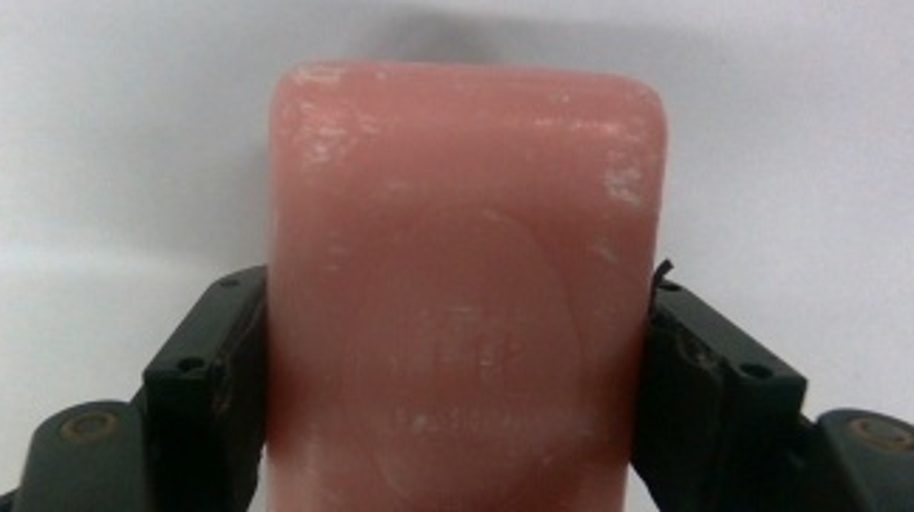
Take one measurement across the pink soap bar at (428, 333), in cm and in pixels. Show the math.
Real span ≈ 4.6 cm
Edge pixels: (269, 329), (639, 340)
Apparent span = √((639 - 269)² + (340 - 329)²) = 370 px
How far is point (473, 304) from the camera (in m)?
0.070
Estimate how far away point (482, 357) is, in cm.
7.1
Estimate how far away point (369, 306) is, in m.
0.069
